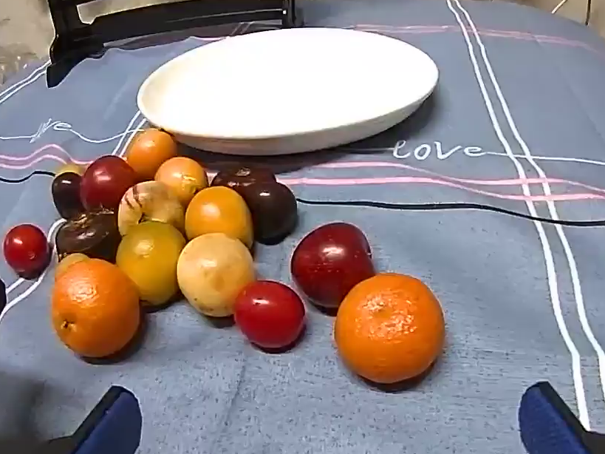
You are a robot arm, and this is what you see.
- the small red tomato physical width: 1.2 in
- depth of the small red tomato: 7.3 in
- closer: the mandarin or the red plum: The mandarin
- straight-line distance the small red tomato near (x=270, y=313) to the red plum near (x=332, y=264): 1.4 in
